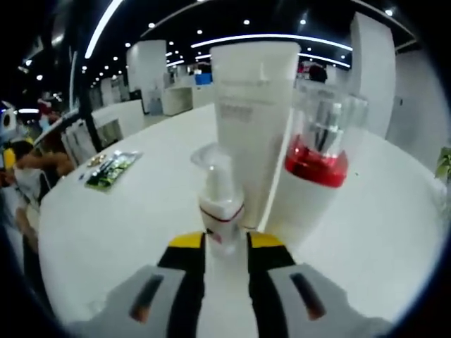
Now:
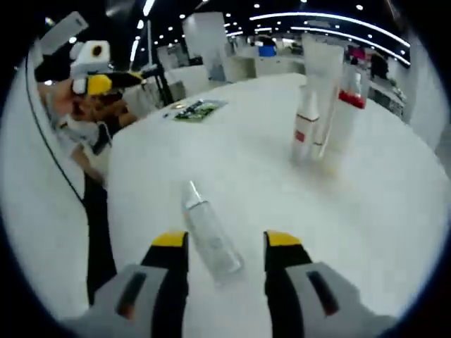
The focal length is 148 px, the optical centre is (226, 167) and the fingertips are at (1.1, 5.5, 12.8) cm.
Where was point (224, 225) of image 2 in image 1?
out of view
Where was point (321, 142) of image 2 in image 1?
[256, 222]
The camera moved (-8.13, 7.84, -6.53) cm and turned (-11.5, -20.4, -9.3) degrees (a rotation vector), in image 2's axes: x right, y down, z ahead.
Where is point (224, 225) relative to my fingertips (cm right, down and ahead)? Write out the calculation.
In image 1: out of view, so can't triangulate
Estimated depth ≈ 17.1 cm
Right of the camera ≈ -0.3 cm
Down from the camera ≈ 7.1 cm
From the fingertips = (right, down, depth) − fingertips = (-0.3, 7.1, 17.1) − (1.1, 5.5, 12.8) = (-1.4, 1.6, 4.3) cm
Between the fingers? no
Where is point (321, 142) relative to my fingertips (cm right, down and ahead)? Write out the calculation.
In image 1: (256, 222)
Lens distortion: too large to triangulate
Estimated depth ≈ 19.6 cm
Right of the camera ≈ 15.0 cm
Down from the camera ≈ -4.0 cm
From the fingertips = (right, down, depth) − fingertips = (15.0, -4.0, 19.6) − (1.1, 5.5, 12.8) = (13.9, -9.5, 6.8) cm
Between the fingers? no
